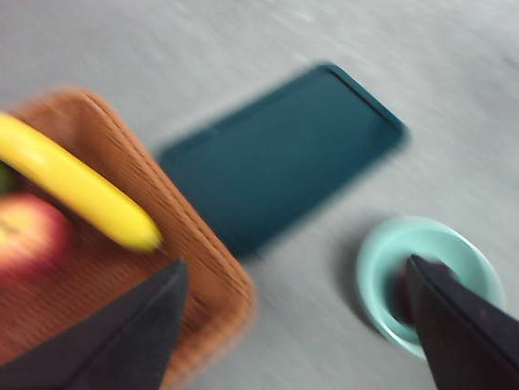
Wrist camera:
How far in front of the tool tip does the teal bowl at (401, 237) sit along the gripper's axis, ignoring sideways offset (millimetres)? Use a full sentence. Along where the gripper points, the separation between its tips and the teal bowl at (401, 237) is 265 millimetres.
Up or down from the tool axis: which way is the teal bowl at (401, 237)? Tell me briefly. Go down.
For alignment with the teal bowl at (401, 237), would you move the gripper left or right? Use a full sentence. With respect to the fingers, the teal bowl at (401, 237) is located on the right.
